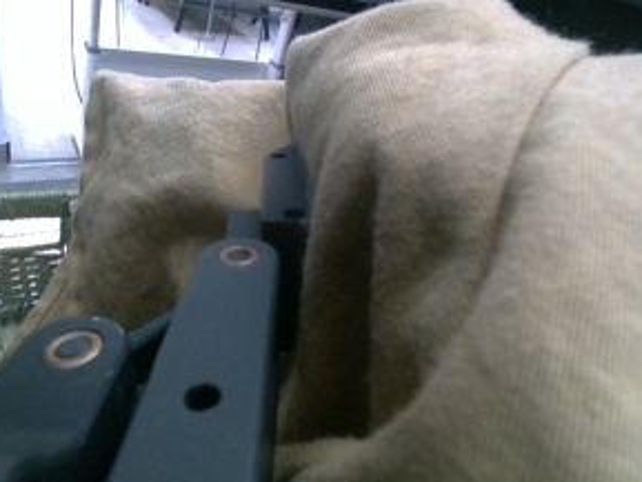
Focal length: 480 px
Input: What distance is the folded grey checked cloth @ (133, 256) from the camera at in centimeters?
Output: folded grey checked cloth not visible
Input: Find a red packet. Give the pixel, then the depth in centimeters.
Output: no red packet in view
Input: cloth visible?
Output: yes
